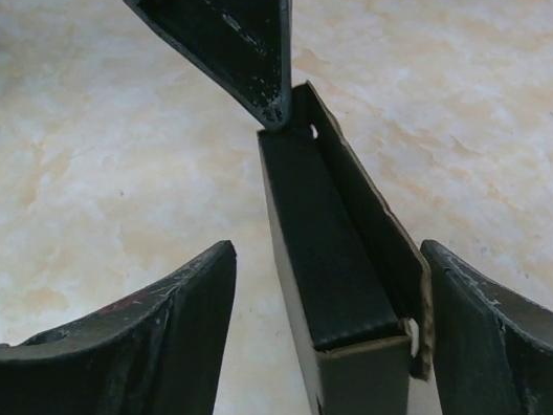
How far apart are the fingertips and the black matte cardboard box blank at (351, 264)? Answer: Around 11 millimeters.
